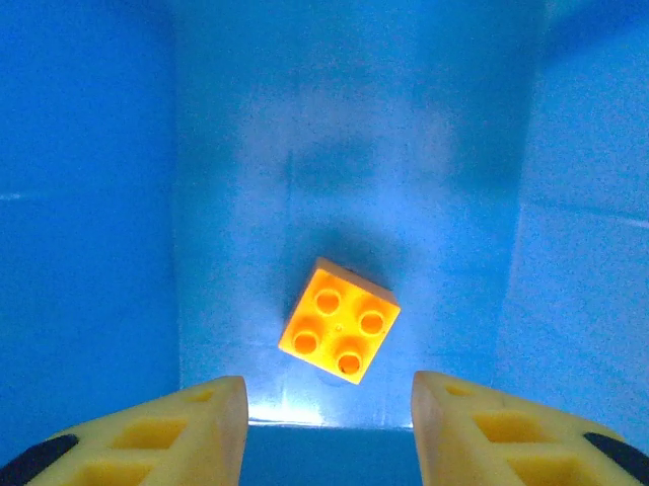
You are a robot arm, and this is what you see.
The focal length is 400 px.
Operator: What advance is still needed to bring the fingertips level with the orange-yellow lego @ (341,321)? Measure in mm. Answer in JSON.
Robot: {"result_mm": 40}
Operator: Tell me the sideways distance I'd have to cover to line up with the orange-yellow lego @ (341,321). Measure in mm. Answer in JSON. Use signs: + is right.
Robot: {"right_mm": 4}
